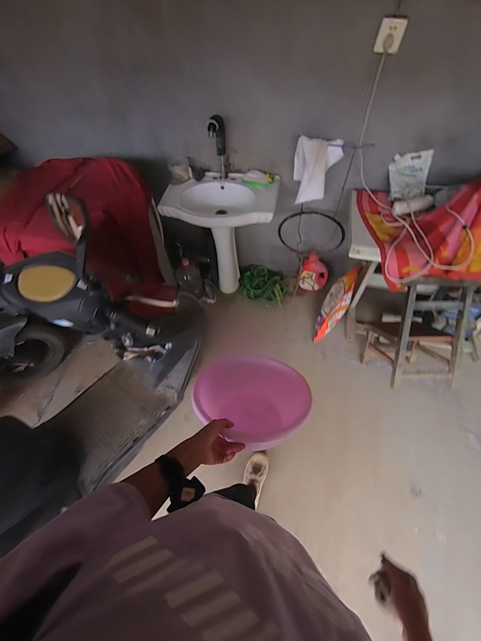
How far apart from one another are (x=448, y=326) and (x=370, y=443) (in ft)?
2.925

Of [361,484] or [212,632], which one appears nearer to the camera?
[212,632]

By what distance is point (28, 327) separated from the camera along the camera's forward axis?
4.589 ft

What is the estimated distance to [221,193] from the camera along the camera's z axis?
1421 millimetres

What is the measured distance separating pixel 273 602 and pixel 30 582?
18.2cm

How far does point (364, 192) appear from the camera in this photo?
1.341 meters

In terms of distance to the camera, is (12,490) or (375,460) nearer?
(12,490)

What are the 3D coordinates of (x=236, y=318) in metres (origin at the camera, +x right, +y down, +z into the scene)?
(-0.031, -0.019, 1.938)

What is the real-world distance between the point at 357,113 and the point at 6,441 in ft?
5.993

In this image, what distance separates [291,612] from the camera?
0.206 m

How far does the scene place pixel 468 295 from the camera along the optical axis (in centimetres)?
118.8

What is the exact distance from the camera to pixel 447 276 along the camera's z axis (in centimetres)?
108.4

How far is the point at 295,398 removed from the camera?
77.4 cm

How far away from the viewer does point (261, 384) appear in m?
0.796

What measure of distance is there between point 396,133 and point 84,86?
1612 mm

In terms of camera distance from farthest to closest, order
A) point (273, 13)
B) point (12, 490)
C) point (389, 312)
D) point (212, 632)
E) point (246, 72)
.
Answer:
point (389, 312)
point (246, 72)
point (273, 13)
point (12, 490)
point (212, 632)

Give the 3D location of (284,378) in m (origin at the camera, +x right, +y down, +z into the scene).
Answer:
(0.138, 0.179, 0.788)

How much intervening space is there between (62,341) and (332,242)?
5.860 feet

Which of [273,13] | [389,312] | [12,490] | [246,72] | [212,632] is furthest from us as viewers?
[389,312]

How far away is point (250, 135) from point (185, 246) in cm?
79.2

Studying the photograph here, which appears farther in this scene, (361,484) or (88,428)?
(361,484)

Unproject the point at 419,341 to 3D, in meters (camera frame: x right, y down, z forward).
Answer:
(1.074, 0.123, 1.526)

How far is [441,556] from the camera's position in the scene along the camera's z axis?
1.097 m
